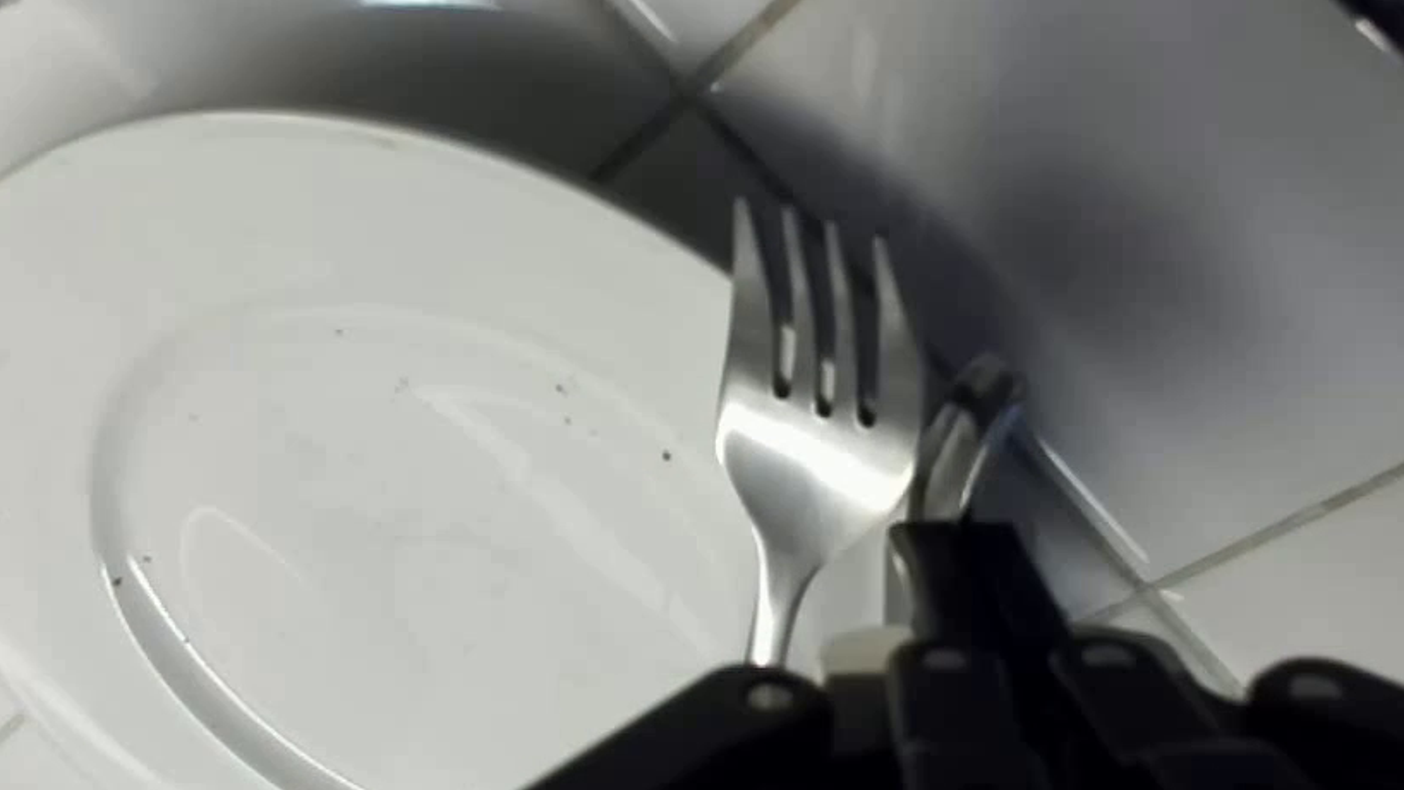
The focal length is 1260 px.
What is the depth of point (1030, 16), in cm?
16.3
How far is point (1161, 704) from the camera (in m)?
0.12
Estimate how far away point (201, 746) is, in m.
0.27
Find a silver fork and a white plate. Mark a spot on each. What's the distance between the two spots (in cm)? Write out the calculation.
Silver fork: pixel (812, 433), depth ≈ 16.7 cm
White plate: pixel (332, 522), depth ≈ 23.0 cm
Gap across the image ≈ 8.5 cm
Depth gap = 23.0 - 16.7 = 6.3 cm
Straight-line distance = √(gap across the image² + depth gap²) = √(8.5² + 6.3²) = 10.6 cm
